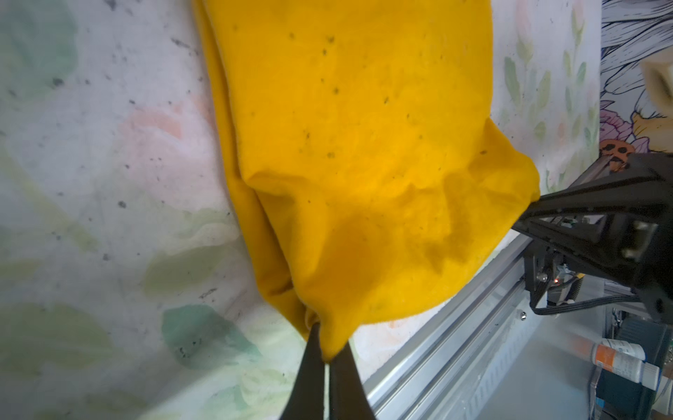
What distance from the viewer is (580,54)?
34.4 cm

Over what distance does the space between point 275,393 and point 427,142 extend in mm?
156

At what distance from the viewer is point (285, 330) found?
0.125 metres

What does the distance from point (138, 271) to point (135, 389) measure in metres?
0.044

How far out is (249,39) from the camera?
0.303ft

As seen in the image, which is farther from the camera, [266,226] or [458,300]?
[458,300]

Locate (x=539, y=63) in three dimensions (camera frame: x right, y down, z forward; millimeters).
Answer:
(245, -150, 272)

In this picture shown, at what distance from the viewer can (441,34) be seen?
140 millimetres

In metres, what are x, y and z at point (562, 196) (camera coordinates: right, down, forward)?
(0.170, -0.004, 0.171)

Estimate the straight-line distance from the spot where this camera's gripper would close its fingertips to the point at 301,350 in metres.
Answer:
0.047

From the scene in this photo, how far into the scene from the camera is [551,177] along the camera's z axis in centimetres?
31.7

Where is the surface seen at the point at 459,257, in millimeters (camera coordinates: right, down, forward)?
(71, 28, 129)

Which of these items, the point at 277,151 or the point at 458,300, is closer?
the point at 277,151

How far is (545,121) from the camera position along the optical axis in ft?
0.958

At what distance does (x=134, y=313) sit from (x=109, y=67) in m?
0.085

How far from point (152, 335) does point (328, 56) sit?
0.132 meters

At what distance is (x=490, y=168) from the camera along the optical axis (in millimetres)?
171

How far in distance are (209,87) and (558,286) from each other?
493 millimetres

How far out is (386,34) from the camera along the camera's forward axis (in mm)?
117

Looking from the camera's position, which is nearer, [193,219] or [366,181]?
[193,219]

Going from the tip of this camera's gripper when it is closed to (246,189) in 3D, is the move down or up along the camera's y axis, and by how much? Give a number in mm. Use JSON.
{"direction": "up", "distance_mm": 56}

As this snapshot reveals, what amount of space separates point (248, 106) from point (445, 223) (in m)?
0.121

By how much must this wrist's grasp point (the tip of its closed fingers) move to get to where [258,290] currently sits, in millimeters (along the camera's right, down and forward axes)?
(-33, -11, 22)

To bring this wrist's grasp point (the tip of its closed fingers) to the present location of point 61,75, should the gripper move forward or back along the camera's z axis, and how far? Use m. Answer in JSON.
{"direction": "back", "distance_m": 0.017}

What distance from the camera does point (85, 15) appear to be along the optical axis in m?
0.078

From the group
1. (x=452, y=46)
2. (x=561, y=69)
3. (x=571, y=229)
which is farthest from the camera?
(x=561, y=69)

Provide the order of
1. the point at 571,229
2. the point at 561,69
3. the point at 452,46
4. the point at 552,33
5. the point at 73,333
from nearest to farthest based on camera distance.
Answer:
the point at 73,333, the point at 452,46, the point at 571,229, the point at 552,33, the point at 561,69
